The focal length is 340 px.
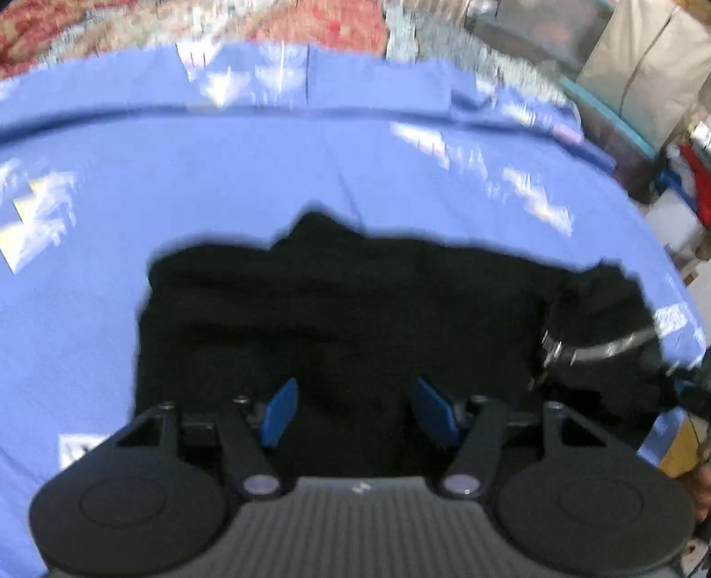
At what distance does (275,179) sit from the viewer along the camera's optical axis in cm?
30.2

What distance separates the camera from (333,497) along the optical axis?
5.7cm

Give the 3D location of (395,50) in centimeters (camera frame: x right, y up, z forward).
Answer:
(7.3, 45.6, 52.9)

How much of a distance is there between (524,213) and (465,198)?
85mm

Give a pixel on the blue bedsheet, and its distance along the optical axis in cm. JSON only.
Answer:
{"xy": [215, 173], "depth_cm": 29.1}

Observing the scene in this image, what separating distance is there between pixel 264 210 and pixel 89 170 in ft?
0.679

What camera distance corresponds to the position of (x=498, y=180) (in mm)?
408

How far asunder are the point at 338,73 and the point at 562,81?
0.714 m

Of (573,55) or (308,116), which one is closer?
(308,116)

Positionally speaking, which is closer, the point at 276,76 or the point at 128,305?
the point at 128,305

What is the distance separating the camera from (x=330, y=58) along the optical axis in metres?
0.439

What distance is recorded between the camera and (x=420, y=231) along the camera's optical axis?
293 millimetres

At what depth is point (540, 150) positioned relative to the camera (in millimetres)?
543

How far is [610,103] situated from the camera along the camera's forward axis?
0.592 meters

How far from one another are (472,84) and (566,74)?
477 mm

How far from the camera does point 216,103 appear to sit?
375mm

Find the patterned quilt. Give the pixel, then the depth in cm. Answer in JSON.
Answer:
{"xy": [306, 18], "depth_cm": 46.9}

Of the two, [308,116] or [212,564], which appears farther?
[308,116]

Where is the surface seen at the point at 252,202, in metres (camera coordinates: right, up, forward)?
(-0.088, 0.074, 0.275)
